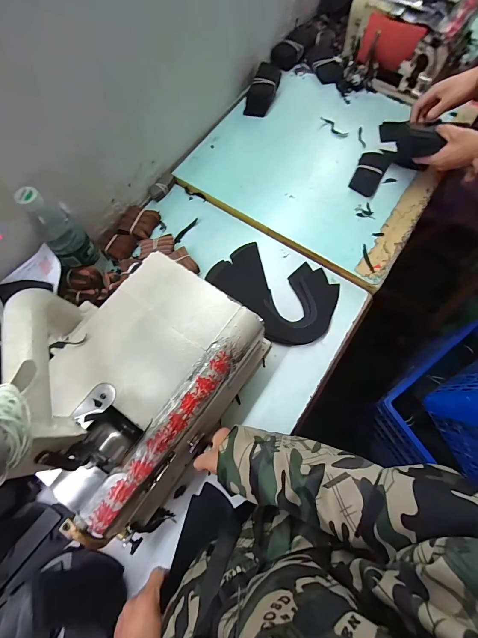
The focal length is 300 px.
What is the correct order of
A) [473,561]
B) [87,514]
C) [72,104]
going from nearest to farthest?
[473,561] → [87,514] → [72,104]

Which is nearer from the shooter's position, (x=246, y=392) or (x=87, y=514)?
(x=87, y=514)

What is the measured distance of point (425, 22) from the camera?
679mm

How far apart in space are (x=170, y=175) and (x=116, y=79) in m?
0.199

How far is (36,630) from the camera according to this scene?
0.429 meters

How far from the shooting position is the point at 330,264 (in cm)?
63.9

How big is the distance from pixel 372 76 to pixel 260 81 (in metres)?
0.304

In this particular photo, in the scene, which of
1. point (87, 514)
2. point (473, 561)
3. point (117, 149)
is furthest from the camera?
point (117, 149)

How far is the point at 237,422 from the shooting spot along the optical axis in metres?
0.532

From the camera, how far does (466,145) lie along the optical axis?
57.9 centimetres

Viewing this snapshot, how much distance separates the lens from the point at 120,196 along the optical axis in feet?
2.095

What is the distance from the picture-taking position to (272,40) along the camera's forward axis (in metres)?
0.780

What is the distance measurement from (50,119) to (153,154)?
0.691ft

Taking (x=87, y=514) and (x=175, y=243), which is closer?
(x=87, y=514)

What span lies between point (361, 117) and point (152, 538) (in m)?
1.019

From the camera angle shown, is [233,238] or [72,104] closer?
[72,104]

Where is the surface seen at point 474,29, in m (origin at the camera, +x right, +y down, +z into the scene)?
(0.699, -0.856, 0.886)

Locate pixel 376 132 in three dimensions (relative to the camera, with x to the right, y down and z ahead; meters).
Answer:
(0.343, -0.464, 0.746)

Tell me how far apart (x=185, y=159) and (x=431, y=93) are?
57.1cm

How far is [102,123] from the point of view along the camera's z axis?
1.828 ft

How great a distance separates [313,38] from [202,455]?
112.1cm

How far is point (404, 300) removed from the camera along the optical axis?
1.329 m

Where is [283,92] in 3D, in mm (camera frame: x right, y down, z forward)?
(117, -595, 786)
